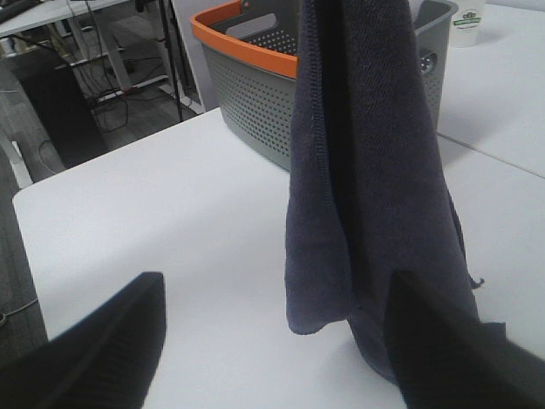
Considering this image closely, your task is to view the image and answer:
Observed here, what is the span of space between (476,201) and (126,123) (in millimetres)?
2177

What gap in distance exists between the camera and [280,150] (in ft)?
1.775

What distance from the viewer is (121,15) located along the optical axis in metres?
3.560

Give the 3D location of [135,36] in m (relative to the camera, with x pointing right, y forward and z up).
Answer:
(-1.036, 3.290, 1.275)

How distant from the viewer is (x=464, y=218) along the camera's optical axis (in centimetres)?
46.1

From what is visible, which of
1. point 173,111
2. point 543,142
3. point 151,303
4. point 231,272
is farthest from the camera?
point 173,111

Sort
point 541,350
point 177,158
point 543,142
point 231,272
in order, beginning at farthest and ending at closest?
point 177,158 → point 543,142 → point 231,272 → point 541,350

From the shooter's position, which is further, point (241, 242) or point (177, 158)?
point (177, 158)

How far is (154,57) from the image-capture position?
293.9 centimetres

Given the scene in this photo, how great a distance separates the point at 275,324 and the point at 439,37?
0.323m

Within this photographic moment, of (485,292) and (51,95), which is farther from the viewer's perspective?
(51,95)

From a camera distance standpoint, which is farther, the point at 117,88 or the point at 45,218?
the point at 117,88

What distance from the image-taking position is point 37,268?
1.641 ft

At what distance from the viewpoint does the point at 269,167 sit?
22.55 inches

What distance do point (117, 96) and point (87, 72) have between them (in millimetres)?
445

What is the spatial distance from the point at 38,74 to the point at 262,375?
1.824 m

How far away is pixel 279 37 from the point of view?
2.224 ft

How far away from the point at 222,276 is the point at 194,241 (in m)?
0.066

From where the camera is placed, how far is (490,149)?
21.01 inches

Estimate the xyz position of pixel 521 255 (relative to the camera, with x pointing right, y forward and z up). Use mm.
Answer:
(236, 419, -48)

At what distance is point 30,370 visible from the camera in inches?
2.85

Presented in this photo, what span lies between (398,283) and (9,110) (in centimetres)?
298.0

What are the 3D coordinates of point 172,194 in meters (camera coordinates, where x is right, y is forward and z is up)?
(-0.129, 0.560, 0.014)
